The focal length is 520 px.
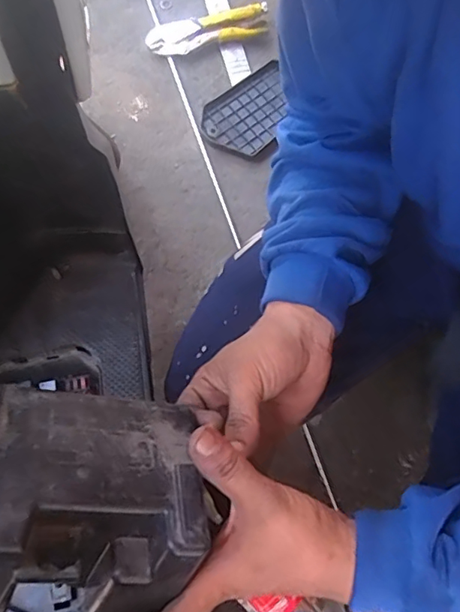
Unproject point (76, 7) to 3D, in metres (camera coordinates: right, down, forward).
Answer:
(-0.075, -0.147, 0.244)

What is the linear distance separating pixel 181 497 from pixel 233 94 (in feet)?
2.34

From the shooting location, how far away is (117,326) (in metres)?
0.49

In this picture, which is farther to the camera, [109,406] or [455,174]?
[109,406]

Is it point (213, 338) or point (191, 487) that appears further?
point (213, 338)

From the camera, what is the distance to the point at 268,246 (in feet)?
1.29

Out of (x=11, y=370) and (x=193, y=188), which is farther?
(x=193, y=188)

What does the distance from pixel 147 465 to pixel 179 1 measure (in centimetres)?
87.6

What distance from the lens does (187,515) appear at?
288 millimetres

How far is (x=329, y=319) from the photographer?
0.38 meters

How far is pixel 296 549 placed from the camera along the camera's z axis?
29.0cm

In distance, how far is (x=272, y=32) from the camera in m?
0.87

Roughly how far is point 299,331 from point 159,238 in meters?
0.47

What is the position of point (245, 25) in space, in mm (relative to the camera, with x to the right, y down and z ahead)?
(26, -482, 856)

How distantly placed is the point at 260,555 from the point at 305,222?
0.734ft

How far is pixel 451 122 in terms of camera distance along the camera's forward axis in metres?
0.26

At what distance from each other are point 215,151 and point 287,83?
42.9 centimetres

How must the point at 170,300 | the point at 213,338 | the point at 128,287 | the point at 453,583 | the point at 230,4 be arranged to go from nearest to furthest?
1. the point at 453,583
2. the point at 213,338
3. the point at 128,287
4. the point at 170,300
5. the point at 230,4

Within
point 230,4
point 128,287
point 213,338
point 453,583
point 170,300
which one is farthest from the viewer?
point 230,4

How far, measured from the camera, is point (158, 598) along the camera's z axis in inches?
12.06

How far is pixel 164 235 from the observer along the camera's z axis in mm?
786

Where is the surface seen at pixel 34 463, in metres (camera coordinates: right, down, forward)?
(-0.102, 0.082, 0.276)
